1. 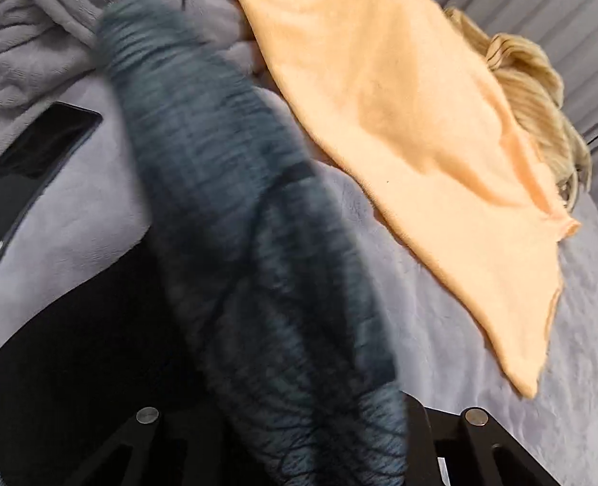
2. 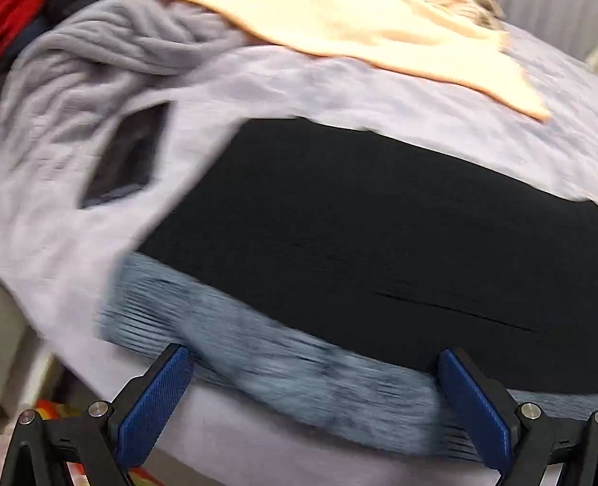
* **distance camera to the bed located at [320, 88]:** 28.1 centimeters
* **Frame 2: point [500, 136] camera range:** 25.4 centimeters
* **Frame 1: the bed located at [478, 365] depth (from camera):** 19.5 centimeters
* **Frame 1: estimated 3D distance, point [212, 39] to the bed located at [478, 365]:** 35.3 centimeters
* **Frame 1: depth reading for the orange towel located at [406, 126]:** 26.4 centimeters
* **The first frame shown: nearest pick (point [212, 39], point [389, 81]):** Point [212, 39]
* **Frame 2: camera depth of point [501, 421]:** 5.5 centimeters
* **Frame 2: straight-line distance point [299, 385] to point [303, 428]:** 2.6 centimeters
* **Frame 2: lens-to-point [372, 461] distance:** 10.2 centimeters
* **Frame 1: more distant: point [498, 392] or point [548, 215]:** Point [548, 215]
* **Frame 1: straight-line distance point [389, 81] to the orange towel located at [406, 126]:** 5.0 centimeters
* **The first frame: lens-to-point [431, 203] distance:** 25.3 centimeters
